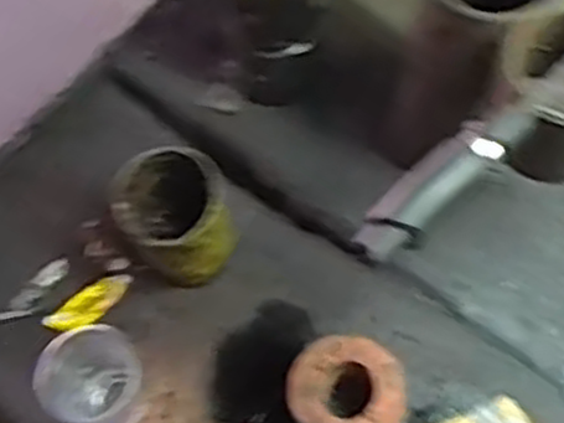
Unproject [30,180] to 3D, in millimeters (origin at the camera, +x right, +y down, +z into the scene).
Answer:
(-218, -27, 812)

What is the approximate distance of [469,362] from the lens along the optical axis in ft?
2.439

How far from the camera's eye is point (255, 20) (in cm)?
75.0

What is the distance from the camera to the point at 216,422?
28.68 inches

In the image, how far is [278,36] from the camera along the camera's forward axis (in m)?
0.761

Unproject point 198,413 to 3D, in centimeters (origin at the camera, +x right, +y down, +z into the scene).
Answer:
(-6.5, 15.7, 73.3)

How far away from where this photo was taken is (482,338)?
75.1 cm

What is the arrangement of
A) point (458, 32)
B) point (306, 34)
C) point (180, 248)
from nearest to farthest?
1. point (458, 32)
2. point (180, 248)
3. point (306, 34)

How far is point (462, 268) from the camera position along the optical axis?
2.548ft

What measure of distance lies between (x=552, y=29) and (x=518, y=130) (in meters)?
0.086

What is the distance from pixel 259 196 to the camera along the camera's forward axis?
2.690ft

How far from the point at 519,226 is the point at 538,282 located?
0.051 metres

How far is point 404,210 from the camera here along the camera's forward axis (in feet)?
1.721

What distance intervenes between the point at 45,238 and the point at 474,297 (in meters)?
0.370

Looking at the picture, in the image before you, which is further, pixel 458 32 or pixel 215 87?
pixel 215 87

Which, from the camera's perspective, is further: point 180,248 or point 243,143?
point 243,143

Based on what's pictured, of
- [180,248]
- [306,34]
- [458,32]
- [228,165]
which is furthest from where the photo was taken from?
[228,165]

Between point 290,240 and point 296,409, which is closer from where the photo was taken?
point 296,409

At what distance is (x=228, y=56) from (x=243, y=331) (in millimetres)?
262

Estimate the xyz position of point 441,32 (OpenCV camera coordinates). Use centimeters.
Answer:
(10.8, -12.1, 62.4)

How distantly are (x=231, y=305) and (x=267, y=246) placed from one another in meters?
0.063

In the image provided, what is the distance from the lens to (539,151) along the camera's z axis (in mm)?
584

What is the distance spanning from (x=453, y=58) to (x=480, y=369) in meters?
0.260
